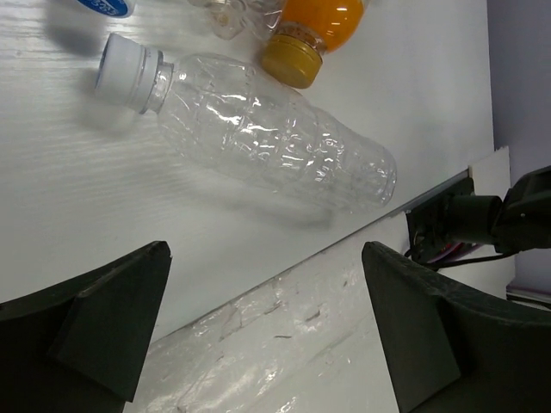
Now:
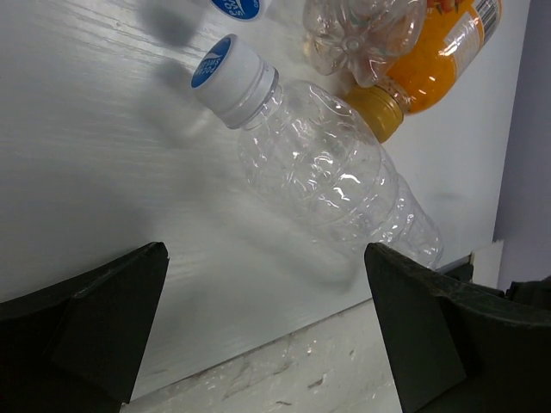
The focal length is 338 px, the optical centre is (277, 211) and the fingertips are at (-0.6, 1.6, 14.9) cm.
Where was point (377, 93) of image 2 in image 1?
[287, 41]
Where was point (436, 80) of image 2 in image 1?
[348, 9]
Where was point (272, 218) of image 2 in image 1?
[224, 181]
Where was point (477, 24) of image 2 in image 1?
out of view
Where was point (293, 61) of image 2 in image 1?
[200, 35]
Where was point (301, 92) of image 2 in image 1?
[192, 65]
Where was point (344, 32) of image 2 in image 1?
out of view
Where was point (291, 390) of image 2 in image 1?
[287, 325]
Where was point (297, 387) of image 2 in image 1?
[293, 322]
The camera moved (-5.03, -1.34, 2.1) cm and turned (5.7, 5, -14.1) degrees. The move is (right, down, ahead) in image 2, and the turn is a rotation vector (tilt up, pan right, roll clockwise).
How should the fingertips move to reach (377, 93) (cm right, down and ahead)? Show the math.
Same point in image 1: (287, 41)
Lens distortion: small
Without the rotation = (287, 41) rotated by (-5.7, -5, 14.1) degrees = (293, 85)
Shift in x = 293 - 377 = -84 px
Pixels from centre = 293 - 277 = 16 px
Depth = (focal length · move right - pixels from centre · move ahead) / shift = (338 · (-5.03) - 16 · 2.1) / (-84) = (-1700.14 - 33.6) / (-84) = -1733.74 / (-84) = 20.6 cm
Right of the camera = (x - centre x) · depth / focal length = (377 - 277) · 20.6 / 338 = 6.1 cm
Down from the camera = (y - centre y) · depth / focal length = (93 - 211) · 20.6 / 338 = -7.2 cm
Offset = (right, down, depth) - fingertips = (6.1, -7.2, 20.6) - (-0.6, 1.6, 14.9) = (6.7, -8.8, 5.7) cm
Between the fingers? no
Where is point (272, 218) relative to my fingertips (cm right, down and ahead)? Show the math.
Same point in image 1: (224, 181)
Lens distortion: small
Without the rotation = (224, 181) rotated by (-5.7, -5, 14.1) degrees = (199, 198)
Shift in x = 199 - 272 = -73 px
Pixels from centre = 199 - 277 = -78 px
Depth = (focal length · move right - pixels from centre · move ahead) / shift = (338 · (-5.03) - (-78) · 2.1) / (-73) = (-1700.14 - (-163.8)) / (-73) = -1536.34 / (-73) = 21.0 cm
Right of the camera = (x - centre x) · depth / focal length = (272 - 277) · 21.0 / 338 = -0.3 cm
Down from the camera = (y - centre y) · depth / focal length = (218 - 211) · 21.0 / 338 = 0.4 cm
Offset = (right, down, depth) - fingertips = (-0.3, 0.4, 21.0) - (-0.6, 1.6, 14.9) = (0.3, -1.2, 6.1) cm
Between the fingers? no
